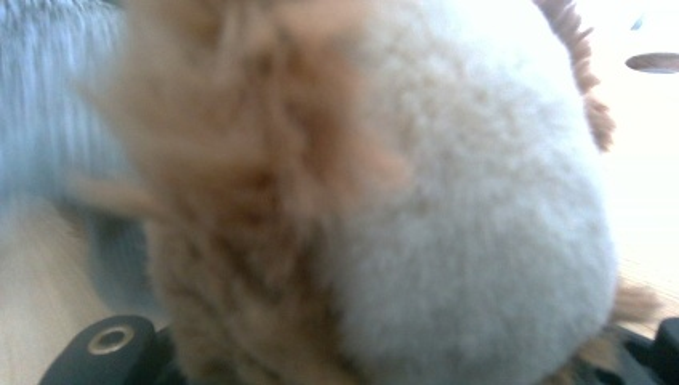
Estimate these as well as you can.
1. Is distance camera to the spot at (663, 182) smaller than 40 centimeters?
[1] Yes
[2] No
1
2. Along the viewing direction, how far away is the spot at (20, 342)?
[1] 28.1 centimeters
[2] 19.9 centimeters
2
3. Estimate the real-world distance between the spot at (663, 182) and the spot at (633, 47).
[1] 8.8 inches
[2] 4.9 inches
1
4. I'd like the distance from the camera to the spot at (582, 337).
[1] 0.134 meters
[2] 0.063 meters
2
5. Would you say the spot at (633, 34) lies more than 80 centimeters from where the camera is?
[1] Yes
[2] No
2
